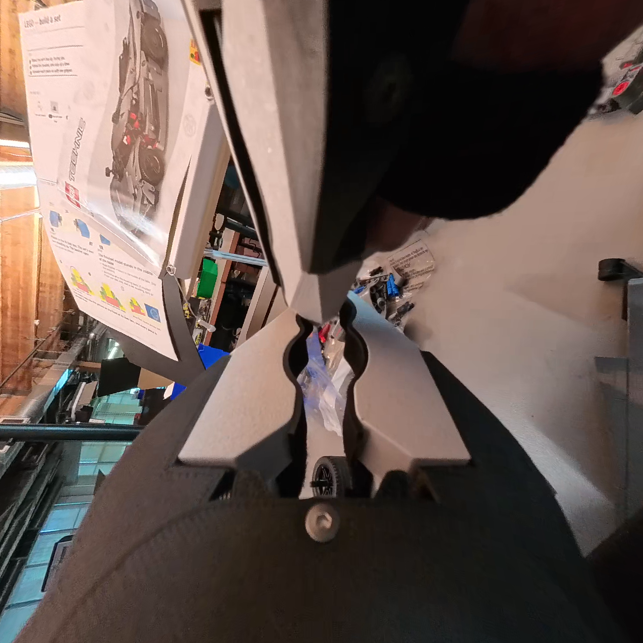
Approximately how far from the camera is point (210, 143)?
29.1 cm

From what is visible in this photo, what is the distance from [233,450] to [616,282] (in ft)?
0.547

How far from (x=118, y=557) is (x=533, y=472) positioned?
0.081 m

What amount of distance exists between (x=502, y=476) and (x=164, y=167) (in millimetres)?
388

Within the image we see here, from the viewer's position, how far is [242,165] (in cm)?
8.2

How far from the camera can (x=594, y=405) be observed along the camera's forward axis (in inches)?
4.69

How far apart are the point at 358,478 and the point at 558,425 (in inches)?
5.08

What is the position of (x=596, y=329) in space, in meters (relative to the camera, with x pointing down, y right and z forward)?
(0.003, 0.123, 0.124)

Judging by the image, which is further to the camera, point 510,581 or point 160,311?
point 160,311

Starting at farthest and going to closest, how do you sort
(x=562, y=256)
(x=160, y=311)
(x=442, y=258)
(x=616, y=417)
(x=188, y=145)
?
1. (x=160, y=311)
2. (x=188, y=145)
3. (x=442, y=258)
4. (x=562, y=256)
5. (x=616, y=417)

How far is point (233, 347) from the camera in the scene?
2151 mm

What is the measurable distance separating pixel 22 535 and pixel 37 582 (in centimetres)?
81.1

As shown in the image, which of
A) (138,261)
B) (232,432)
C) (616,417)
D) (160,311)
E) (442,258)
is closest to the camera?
(232,432)

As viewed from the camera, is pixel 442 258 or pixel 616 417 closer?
pixel 616 417

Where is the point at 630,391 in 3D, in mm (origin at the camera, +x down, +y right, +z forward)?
(27, 118, 106)

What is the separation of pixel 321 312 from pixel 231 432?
0.139 ft

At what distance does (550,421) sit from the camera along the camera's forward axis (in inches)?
5.17

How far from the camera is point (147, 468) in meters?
0.061

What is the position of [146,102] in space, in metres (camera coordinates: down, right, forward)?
(-0.234, -0.188, 0.307)

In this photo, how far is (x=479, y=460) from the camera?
62mm

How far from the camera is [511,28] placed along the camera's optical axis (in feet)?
0.124

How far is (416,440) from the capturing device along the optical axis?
2.59 inches

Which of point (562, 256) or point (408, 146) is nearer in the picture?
point (408, 146)
